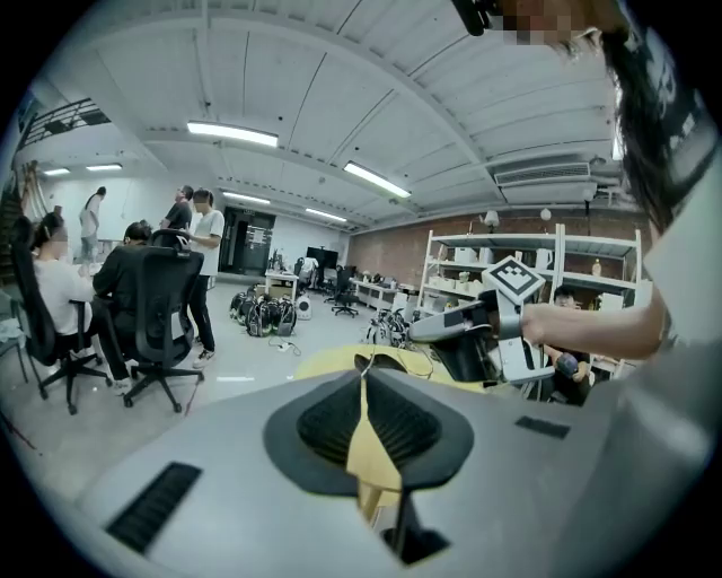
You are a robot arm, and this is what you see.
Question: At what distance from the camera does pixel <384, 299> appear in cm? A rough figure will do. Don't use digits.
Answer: four hundred twenty-seven centimetres

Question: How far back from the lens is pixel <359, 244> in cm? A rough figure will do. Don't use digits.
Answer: five hundred seventy-five centimetres

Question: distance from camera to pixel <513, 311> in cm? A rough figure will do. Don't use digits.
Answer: fifteen centimetres

